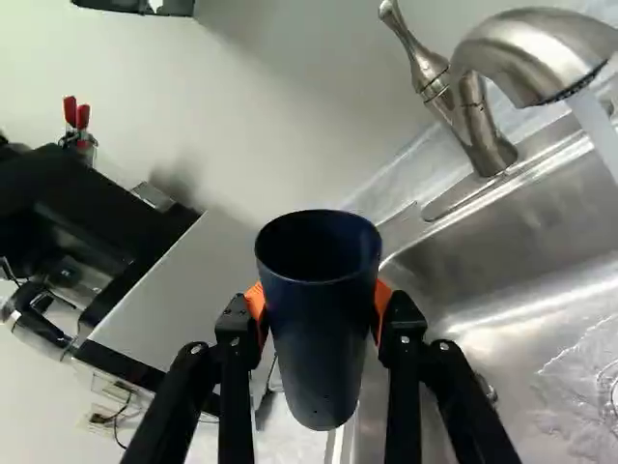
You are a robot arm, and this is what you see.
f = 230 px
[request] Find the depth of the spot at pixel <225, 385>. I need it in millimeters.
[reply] 102
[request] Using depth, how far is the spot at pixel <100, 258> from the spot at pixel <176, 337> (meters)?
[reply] 0.22
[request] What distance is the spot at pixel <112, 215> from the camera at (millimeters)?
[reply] 439
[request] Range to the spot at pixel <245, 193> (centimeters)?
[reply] 61
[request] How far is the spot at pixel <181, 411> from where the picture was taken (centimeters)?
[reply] 10
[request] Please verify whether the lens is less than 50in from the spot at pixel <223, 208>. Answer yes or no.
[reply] Yes
